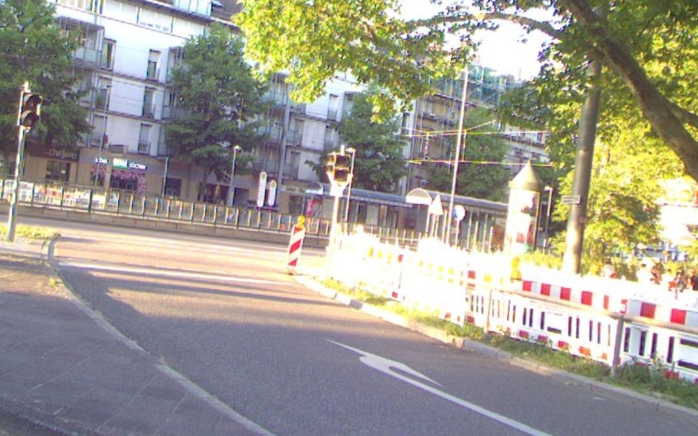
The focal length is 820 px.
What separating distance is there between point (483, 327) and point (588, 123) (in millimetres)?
10330

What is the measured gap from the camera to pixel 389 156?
68207 millimetres

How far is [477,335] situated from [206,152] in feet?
150

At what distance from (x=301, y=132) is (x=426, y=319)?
58.4m

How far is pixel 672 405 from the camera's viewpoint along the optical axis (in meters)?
9.46

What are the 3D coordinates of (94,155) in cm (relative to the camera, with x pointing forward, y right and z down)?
(5803, -1873, -442)

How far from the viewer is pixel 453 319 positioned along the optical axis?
14119 mm

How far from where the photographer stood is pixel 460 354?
11389 mm

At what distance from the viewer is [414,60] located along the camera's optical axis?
78.9 ft

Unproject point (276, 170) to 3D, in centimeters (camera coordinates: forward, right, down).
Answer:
(6796, -620, -382)

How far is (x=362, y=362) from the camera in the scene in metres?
9.19

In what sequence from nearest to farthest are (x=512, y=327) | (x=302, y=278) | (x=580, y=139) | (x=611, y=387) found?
1. (x=611, y=387)
2. (x=512, y=327)
3. (x=302, y=278)
4. (x=580, y=139)

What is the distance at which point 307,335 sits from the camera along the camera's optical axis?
10.6 metres

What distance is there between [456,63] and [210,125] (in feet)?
123

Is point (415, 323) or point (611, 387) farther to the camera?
point (415, 323)

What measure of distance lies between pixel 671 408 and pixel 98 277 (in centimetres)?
861

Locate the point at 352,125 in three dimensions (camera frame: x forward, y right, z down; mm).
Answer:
(68428, 152, -7400)

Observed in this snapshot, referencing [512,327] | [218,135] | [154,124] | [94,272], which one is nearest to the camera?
[512,327]

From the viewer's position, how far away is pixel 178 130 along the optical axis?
183 feet

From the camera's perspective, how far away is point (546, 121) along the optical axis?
20.7 m

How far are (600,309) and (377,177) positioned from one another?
187 feet

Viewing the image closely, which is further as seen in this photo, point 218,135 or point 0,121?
point 218,135

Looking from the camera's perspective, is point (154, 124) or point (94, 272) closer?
point (94, 272)
